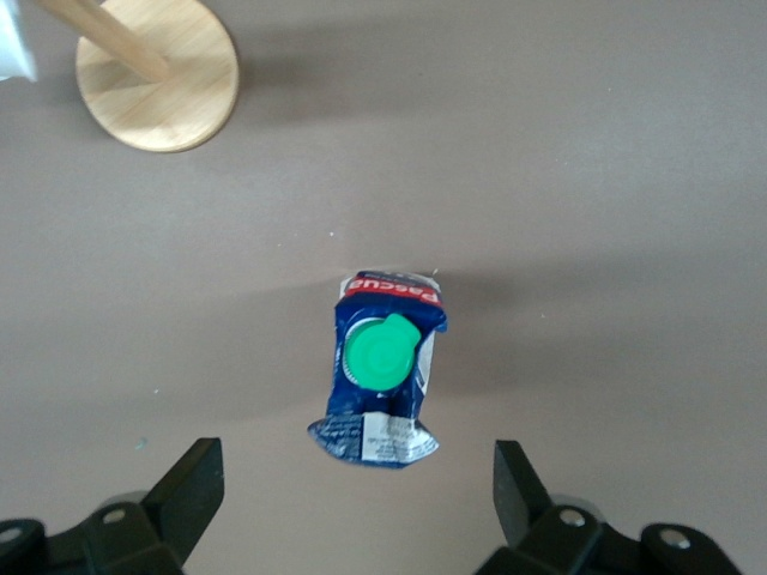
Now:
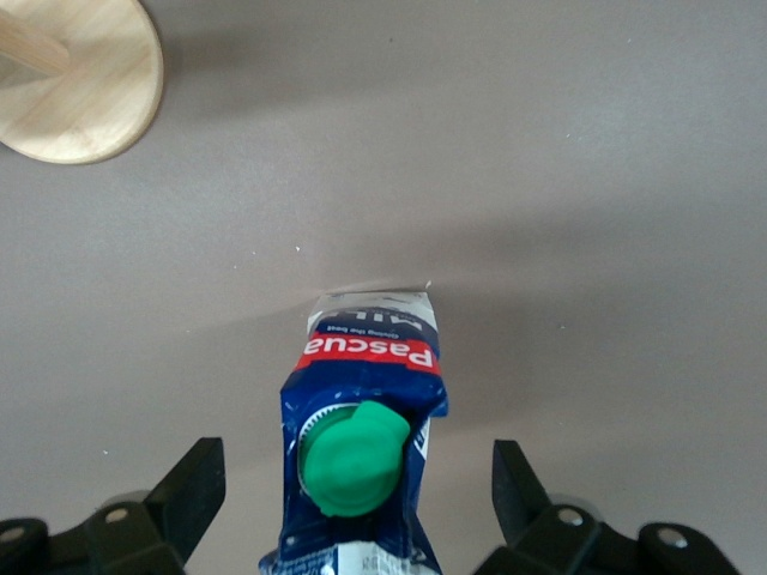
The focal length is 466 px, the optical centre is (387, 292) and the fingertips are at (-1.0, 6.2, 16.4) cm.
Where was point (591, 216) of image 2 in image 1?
[572, 226]
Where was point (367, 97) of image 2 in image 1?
[398, 117]
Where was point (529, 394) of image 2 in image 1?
[513, 372]
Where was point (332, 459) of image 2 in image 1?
[367, 351]
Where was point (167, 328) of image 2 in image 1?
[218, 291]
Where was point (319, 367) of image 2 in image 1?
[360, 295]
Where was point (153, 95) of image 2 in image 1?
[229, 102]
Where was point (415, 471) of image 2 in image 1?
[421, 371]
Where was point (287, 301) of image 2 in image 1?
[318, 276]
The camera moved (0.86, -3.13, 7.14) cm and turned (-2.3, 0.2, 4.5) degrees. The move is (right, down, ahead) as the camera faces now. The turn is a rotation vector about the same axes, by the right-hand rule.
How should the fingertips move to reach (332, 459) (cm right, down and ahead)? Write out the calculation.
In image 1: (367, 351)
Lens distortion: small
With the camera's turn undone = (367, 351) rotated by (2.3, -0.2, -4.5) degrees = (369, 334)
Shift in y = 334 - 459 = -125 px
Pixels from centre = 334 - 292 = 42 px
Depth = (focal length · move down - pixels from centre · move ahead) / shift = (466 · (-3.13) - 42 · 7.14) / (-125) = (-1458.58 - 299.88) / (-125) = -1758.46 / (-125) = 14.1 cm
Right of the camera = (x - centre x) · depth / focal length = (332 - 387) · 14.1 / 466 = -1.7 cm
Down from the camera = (y - centre y) · depth / focal length = (459 - 292) · 14.1 / 466 = 5.1 cm
Offset = (right, down, depth) - fingertips = (-1.7, 5.1, 14.1) - (-1.0, 6.2, 16.4) = (-0.7, -1.1, -2.3) cm
Between the fingers? maybe
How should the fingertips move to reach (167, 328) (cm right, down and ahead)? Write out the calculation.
In image 1: (218, 291)
Lens distortion: small
With the camera's turn undone = (218, 291) rotated by (2.3, -0.2, -4.5) degrees = (216, 286)
Shift in x = 216 - 167 = 49 px
Pixels from centre = 216 - 387 = -171 px
Depth = (focal length · move right - pixels from centre · move ahead) / shift = (466 · 0.86 - (-171) · 7.14) / 49 = (400.76 - (-1220.94)) / 49 = 1621.7 / 49 = 33.1 cm
Right of the camera ≈ -15.8 cm
Down from the camera ≈ 2.6 cm
Offset = (right, down, depth) - fingertips = (-15.8, 2.6, 33.1) - (-1.0, 6.2, 16.4) = (-14.8, -3.6, 16.7) cm
Between the fingers? no
